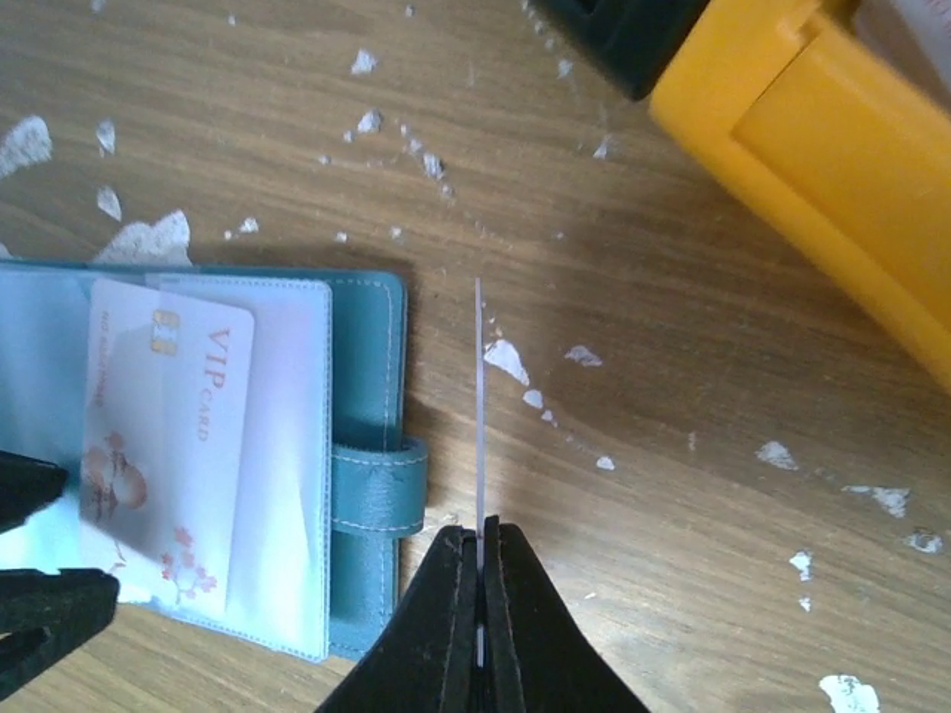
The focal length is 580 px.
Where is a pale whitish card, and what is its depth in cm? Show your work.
Pixel: (170, 355)
Edges: (144, 591), (174, 294)
Apparent size = sqrt((174 - 144)^2 + (591 - 294)^2) = 299 px
True size ≈ 8.5 cm
Distance from the camera = focal length * true size / apparent size = 580 * 8.5 / 299 = 16.5 cm
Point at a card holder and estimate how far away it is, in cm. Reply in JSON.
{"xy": [378, 464], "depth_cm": 14.0}
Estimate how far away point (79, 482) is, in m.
0.170
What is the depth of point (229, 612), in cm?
15.7
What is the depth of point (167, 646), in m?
0.179
